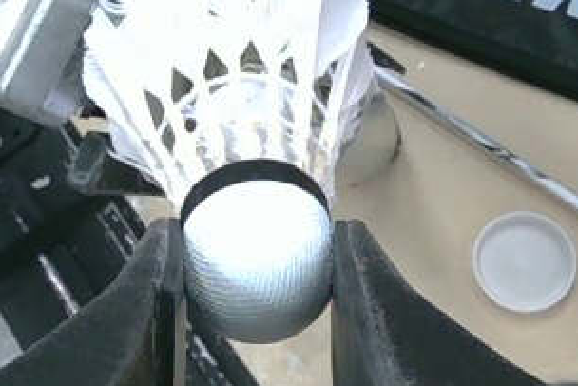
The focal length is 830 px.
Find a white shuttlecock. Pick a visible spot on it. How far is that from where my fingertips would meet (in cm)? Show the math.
Where the fingertips would meet: pixel (263, 233), depth ~ 15.0 cm
White shuttlecock: pixel (225, 48), depth ~ 15.8 cm
Ahead = object depth - fingertip depth = 15.8 - 15.0 = 0.8 cm
Right of the fingertips ~ -0.7 cm
Down from the fingertips ~ -3.4 cm
Distance = sqrt(ahead**2 + right**2 + down**2) = sqrt(0.8**2 + (-0.7)**2 + (-3.4)**2) = 3.6 cm
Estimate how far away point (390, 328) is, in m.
0.09
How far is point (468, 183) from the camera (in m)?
0.57
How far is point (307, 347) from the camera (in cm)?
56.6
